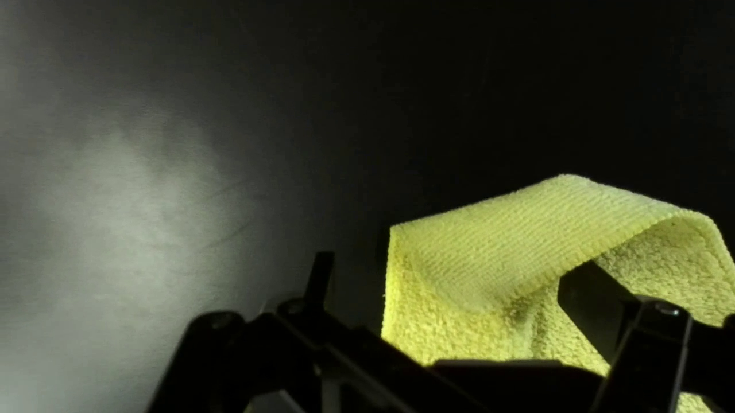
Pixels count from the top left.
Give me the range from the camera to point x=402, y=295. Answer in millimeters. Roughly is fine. 178 millimeters
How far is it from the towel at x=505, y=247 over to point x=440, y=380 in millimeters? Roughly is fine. 88 millimeters
